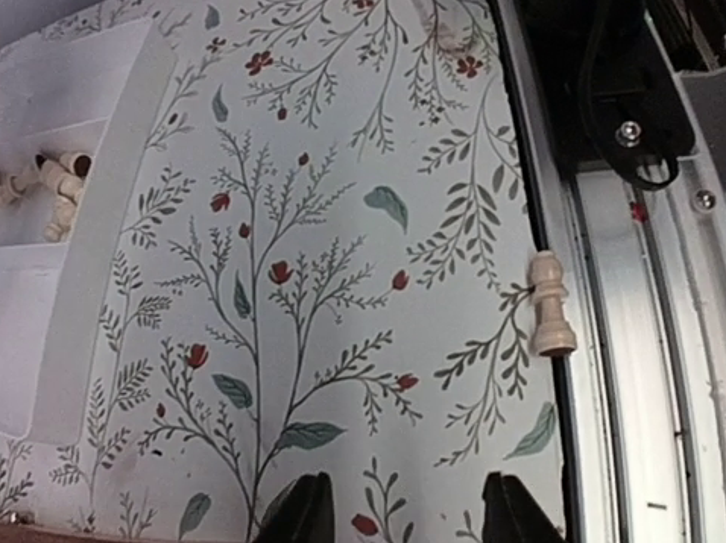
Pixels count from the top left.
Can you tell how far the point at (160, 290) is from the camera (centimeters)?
Approximately 25.3 centimeters.
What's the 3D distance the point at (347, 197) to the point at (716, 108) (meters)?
Approximately 0.192 meters.
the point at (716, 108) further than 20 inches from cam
No.
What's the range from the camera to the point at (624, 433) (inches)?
Approximately 6.9 inches.
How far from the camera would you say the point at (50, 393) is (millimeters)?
Approximately 217 millimeters.
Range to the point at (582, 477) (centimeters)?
Approximately 17.4 centimeters.
